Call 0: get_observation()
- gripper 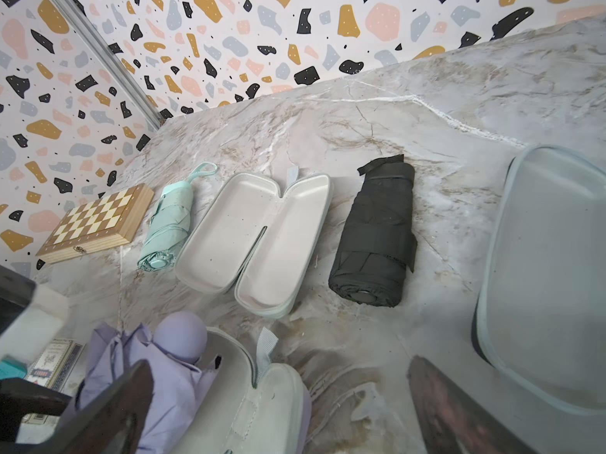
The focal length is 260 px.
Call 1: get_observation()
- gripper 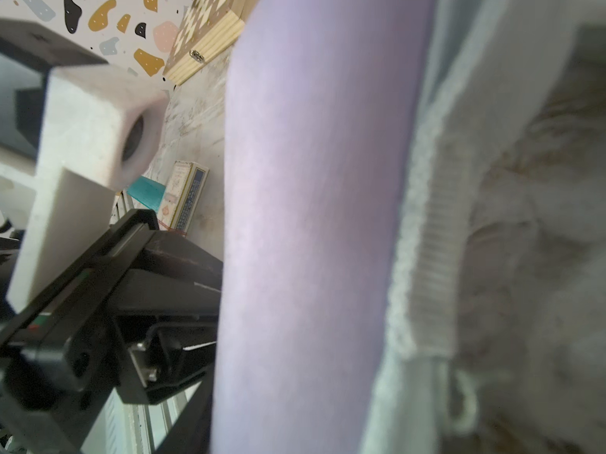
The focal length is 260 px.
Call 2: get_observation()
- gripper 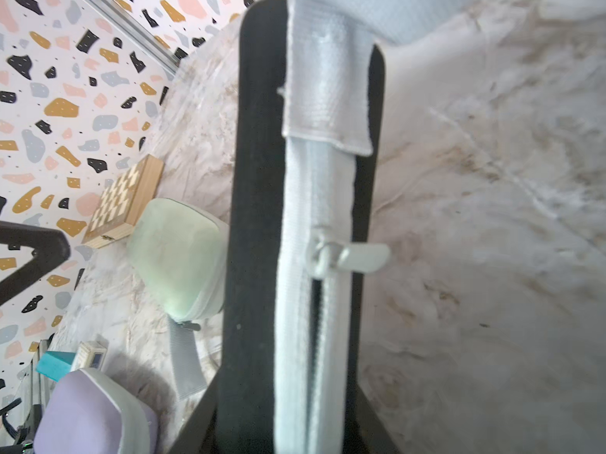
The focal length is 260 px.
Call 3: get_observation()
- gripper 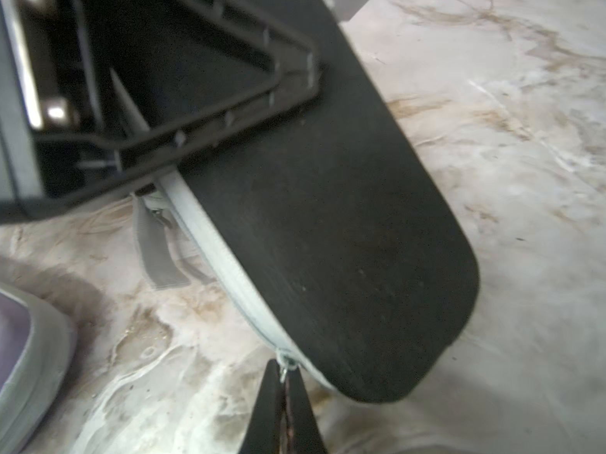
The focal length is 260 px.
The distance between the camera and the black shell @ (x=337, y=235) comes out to 8.2 cm.
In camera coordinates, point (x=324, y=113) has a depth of 8.9 cm.
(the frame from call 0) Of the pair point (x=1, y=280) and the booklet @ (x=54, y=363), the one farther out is the booklet @ (x=54, y=363).
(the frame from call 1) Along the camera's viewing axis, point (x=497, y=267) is 9.3 cm out.
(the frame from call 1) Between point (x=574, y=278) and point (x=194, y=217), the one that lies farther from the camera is point (x=194, y=217).
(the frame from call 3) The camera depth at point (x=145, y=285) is 15.9 cm.
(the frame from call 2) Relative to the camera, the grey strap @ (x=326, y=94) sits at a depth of 5.6 cm.
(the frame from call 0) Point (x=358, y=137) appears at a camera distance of 39.9 cm.
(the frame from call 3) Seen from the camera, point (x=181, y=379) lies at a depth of 13.0 cm.
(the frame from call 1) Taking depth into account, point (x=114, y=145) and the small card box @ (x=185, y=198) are 19.6 cm apart.
